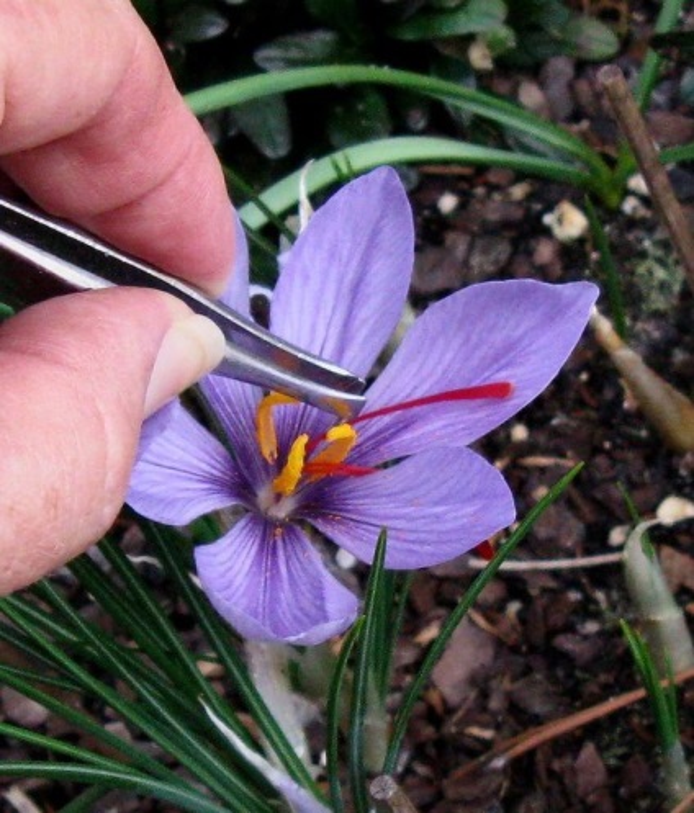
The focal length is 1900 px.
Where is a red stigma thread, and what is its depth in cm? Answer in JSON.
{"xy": [444, 398], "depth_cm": 28.7}
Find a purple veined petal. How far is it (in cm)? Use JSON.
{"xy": [472, 359], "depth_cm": 28.6}
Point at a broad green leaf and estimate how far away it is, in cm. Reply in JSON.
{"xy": [413, 85], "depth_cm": 37.1}
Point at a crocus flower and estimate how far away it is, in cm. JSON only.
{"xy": [370, 447], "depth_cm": 29.8}
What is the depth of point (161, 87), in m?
0.283
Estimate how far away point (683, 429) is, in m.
0.372
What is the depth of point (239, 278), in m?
0.299
